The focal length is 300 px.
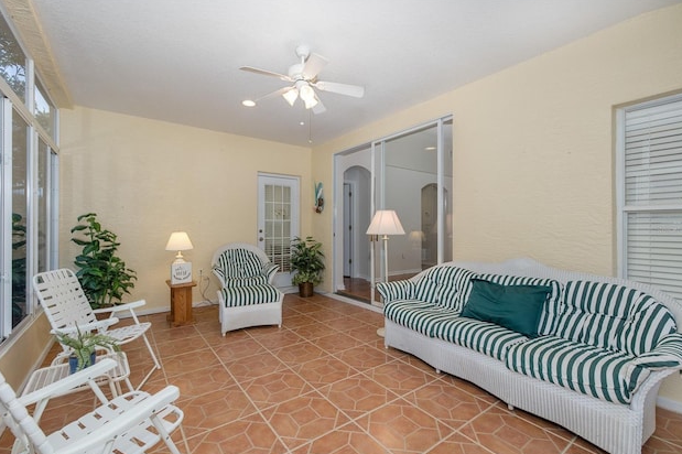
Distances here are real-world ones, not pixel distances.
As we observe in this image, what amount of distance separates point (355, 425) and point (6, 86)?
3.36 metres

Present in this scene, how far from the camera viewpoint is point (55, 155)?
3.74 metres

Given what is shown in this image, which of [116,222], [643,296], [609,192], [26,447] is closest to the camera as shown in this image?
[26,447]

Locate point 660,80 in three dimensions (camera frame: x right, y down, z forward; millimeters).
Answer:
(2307, -1053, 2167)

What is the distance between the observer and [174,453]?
130cm

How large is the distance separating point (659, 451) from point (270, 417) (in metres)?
2.35

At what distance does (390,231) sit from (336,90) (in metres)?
1.64

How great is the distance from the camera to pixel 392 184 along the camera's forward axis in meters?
4.66

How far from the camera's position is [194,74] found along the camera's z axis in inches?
120

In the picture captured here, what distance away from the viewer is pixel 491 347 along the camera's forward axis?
217cm

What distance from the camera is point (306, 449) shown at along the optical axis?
1.73 metres

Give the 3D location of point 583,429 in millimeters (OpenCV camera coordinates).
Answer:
(1422, 1187, 1747)

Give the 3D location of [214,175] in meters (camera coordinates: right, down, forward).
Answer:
(-2.08, -0.84, 4.94)

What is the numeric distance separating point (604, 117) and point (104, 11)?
3.89m

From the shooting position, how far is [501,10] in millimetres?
2164

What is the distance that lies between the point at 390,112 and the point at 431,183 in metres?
1.14

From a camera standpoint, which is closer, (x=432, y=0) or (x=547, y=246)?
(x=432, y=0)

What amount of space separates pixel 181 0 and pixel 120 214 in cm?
323

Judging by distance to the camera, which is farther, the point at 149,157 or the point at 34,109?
the point at 149,157

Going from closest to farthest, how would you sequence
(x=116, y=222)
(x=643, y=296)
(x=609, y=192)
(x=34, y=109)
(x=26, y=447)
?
(x=26, y=447) → (x=643, y=296) → (x=609, y=192) → (x=34, y=109) → (x=116, y=222)

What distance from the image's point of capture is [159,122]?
4455 millimetres

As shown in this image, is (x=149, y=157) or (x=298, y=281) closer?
(x=149, y=157)

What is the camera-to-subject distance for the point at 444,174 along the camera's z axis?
147 inches
